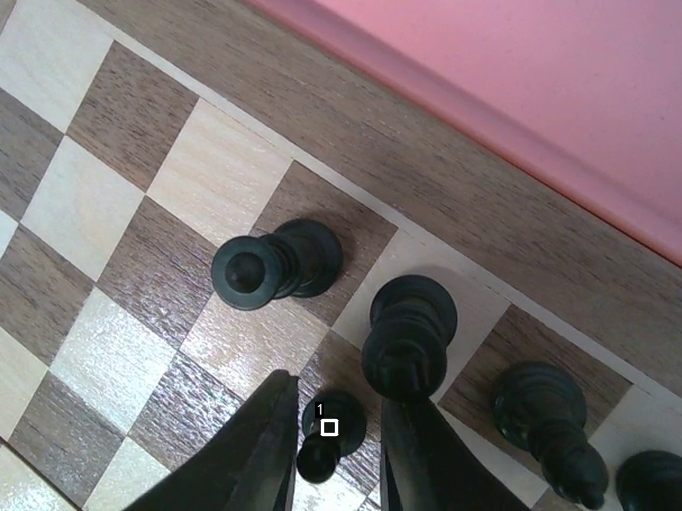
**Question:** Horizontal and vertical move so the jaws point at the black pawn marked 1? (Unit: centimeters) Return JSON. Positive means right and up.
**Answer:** {"right_cm": -0.3, "up_cm": -0.8}

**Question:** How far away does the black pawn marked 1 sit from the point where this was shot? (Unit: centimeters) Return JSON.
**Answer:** {"estimate_cm": 9.8}

